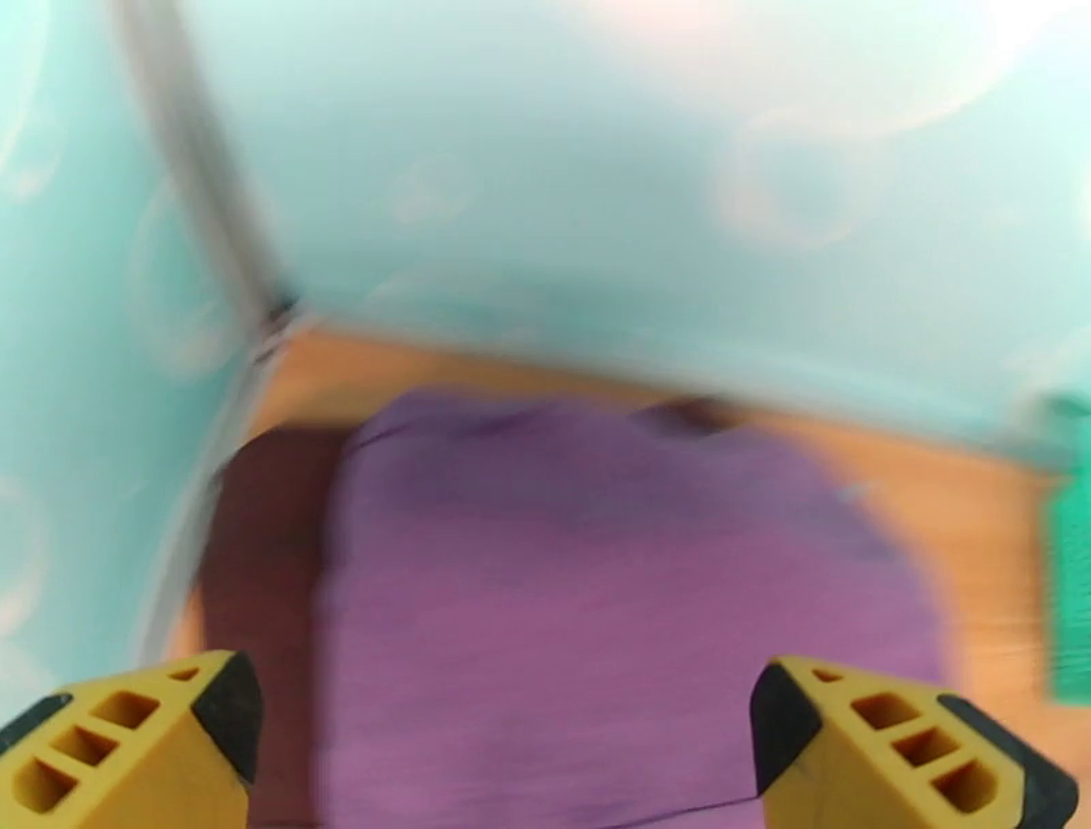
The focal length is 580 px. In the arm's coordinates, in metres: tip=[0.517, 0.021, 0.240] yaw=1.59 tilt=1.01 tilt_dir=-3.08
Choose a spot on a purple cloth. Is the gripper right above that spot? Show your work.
Purple cloth: at (566, 585)
Spot straight below the gripper: (538, 711)
Error right in the image ≈ 0.013 m
Error up in the image ≈ 0.055 m
Image right, in the arm's axes = (cos(yaw), sin(yaw)) = (cos(1.59), sin(1.59)) = (-0.019, 1.000)
Image up, in the arm's axes = (-sin(yaw), cos(yaw)) = (-1.000, -0.019)
Move = error right * image right + error up * image up = 0.013 * (-0.019, 1.000) + 0.055 * (-1.000, -0.019) = (-0.055, 0.012) m
Goal = tip + move = (0.517, 0.021) + (-0.055, 0.012) = (0.462, 0.033) m
Length of the move = sqrt((-0.055)^2 + 0.012^2) = 0.056 m
Lined up (within 0.02 m)? 0.056 >= 0.02, so no
